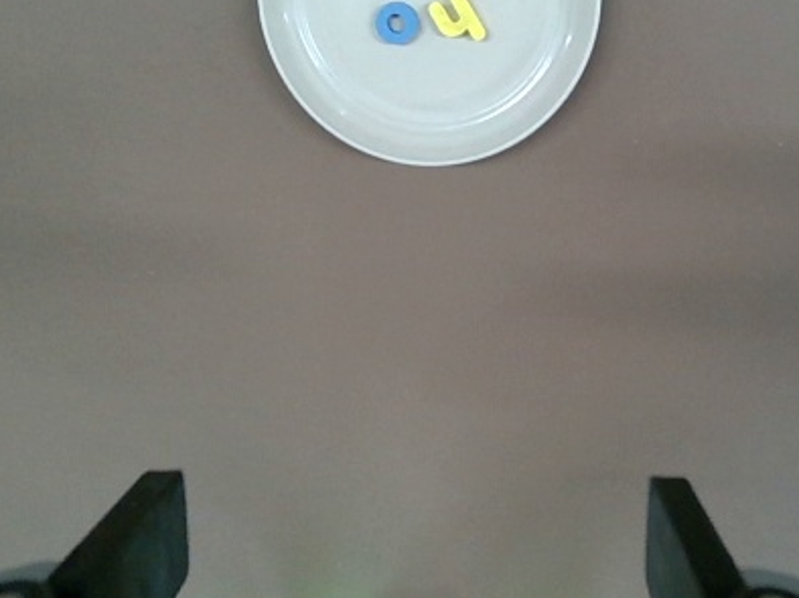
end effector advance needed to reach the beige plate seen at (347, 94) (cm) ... 33.4
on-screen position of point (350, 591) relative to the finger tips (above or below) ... below
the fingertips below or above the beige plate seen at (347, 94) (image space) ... below
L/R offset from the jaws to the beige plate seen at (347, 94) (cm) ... 6.5 left
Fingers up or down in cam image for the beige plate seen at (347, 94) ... up
